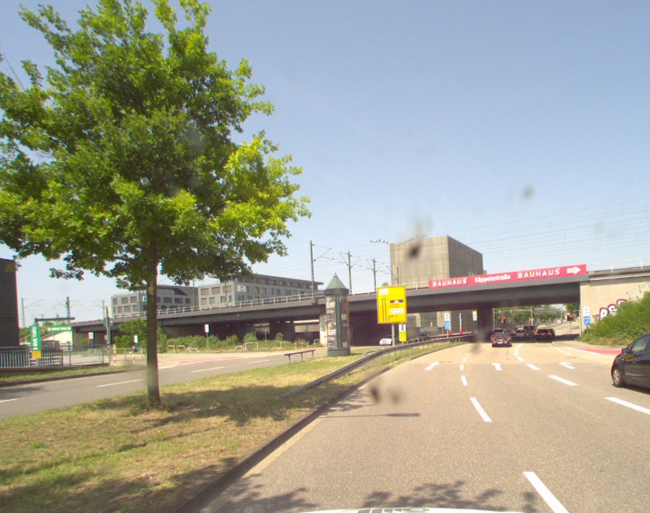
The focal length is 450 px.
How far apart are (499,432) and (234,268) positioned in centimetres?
722

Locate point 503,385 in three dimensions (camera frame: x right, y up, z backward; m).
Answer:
(5.39, -3.75, -12.43)

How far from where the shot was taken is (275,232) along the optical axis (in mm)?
8928

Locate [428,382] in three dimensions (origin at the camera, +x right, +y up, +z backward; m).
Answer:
(3.38, -4.01, -13.85)

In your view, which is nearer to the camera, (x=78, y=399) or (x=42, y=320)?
(x=78, y=399)

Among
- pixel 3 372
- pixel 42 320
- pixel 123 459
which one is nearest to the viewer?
pixel 123 459

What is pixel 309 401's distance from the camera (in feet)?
30.5

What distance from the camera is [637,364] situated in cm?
1039

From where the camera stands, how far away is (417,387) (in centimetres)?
1261

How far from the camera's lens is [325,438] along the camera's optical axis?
6.45 meters

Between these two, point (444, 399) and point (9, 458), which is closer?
point (9, 458)

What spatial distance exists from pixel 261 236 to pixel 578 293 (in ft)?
151

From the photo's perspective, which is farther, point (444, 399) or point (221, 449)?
point (444, 399)

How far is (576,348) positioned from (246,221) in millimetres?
33335

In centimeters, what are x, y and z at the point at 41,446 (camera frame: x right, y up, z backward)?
(-388, -263, -645)

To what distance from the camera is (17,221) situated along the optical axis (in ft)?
29.7

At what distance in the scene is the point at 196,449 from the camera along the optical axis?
5.55 m

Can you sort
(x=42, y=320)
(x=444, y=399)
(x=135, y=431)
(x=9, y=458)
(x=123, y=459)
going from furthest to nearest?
(x=42, y=320) > (x=444, y=399) > (x=135, y=431) > (x=9, y=458) > (x=123, y=459)

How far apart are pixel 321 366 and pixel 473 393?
10.8m

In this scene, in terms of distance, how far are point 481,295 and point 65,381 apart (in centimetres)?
4410

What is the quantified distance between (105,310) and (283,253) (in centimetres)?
1657

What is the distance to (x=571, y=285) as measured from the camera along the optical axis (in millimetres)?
45181

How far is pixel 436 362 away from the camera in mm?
23126
